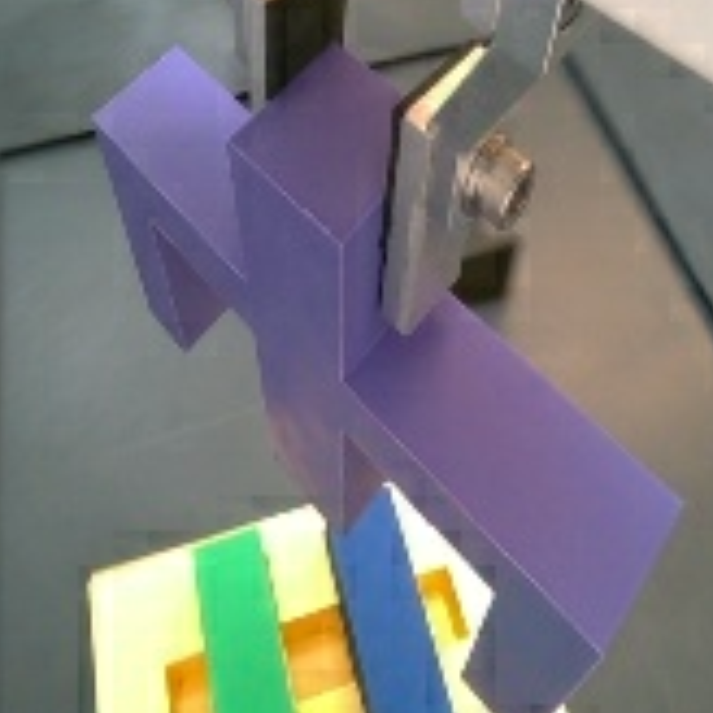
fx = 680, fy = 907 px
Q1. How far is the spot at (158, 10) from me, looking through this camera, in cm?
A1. roughly 60.4 centimetres

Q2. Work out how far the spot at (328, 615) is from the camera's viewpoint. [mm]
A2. roughly 374 millimetres

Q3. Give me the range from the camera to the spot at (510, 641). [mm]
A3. roughly 161 millimetres

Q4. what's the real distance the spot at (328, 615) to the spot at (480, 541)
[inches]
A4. roughly 9.6 inches

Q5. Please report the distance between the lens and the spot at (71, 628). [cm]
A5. roughly 40.8 centimetres

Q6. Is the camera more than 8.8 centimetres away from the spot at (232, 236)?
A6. yep

